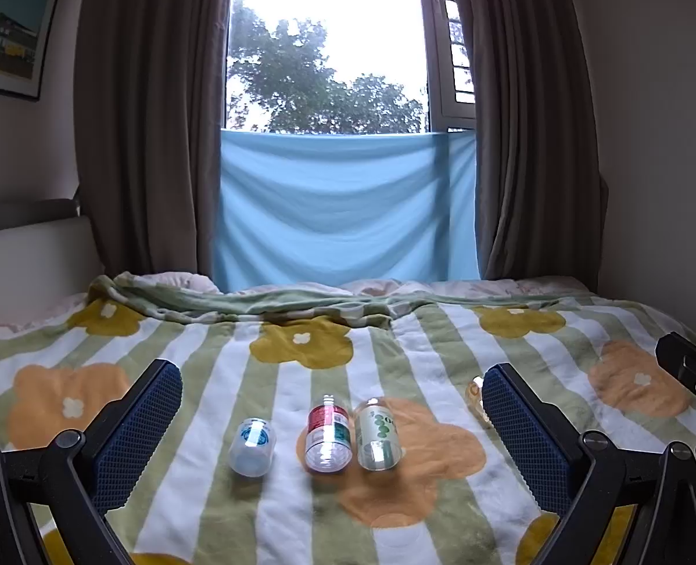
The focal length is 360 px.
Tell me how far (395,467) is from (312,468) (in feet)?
0.382

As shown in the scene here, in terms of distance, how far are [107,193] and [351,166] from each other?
3.127 ft

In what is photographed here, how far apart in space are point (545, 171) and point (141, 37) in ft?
5.403

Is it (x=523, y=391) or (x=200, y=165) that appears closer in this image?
(x=523, y=391)

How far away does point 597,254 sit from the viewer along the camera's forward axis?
124.2 cm

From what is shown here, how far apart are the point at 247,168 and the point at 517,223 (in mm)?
1063

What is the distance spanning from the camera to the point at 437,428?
0.535 m

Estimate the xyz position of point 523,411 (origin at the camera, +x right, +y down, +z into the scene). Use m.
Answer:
(0.048, 0.036, 0.086)

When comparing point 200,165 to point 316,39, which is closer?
point 200,165

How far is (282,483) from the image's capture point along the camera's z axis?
0.423m

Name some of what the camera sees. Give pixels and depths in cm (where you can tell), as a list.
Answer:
- window (328, 28)
- white headboard cushion (20, 266)
- blue cloth (345, 208): 138.0 cm

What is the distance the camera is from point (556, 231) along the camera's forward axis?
129.8cm

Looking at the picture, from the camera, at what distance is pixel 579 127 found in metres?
1.164

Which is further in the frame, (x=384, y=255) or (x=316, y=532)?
(x=384, y=255)

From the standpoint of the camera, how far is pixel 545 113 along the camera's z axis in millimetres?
1147

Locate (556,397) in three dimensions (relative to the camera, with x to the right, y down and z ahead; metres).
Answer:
(0.394, 0.221, 0.568)

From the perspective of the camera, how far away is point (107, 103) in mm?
982

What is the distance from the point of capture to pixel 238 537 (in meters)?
0.320
